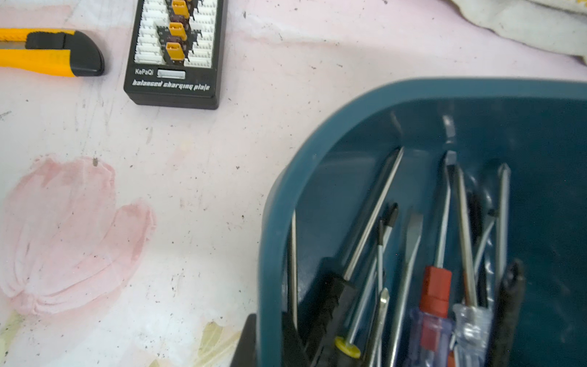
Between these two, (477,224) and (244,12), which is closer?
(477,224)

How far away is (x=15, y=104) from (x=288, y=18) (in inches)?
9.11

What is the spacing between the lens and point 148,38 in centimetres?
18.0

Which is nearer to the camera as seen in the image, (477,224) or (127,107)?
(477,224)

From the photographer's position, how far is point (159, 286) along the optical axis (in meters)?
0.160

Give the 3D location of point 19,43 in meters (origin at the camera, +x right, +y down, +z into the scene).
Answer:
(-0.217, -0.104, 0.175)

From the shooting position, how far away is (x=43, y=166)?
16.7cm

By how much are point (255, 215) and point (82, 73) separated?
6.62 inches

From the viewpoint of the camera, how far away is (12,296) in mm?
148

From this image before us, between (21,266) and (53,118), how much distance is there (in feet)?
0.345

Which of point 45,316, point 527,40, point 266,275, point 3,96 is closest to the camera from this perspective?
point 266,275

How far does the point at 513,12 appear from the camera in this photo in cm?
22.6

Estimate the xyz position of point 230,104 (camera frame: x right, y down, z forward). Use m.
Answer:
(-0.051, -0.059, 0.194)

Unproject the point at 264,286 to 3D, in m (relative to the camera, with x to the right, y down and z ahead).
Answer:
(-0.008, 0.027, 0.068)

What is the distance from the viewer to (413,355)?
5.66 inches

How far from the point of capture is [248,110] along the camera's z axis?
19.4 cm

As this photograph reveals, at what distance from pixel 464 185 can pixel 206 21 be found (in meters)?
0.210

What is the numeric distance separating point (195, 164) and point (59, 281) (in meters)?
0.120

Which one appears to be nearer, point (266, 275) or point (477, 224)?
point (266, 275)

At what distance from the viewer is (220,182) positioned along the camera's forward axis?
18.0cm

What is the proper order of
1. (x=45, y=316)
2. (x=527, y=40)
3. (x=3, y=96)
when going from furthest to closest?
(x=527, y=40), (x=3, y=96), (x=45, y=316)

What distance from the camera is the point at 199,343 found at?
0.514 ft

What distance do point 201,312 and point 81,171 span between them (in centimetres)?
13.3
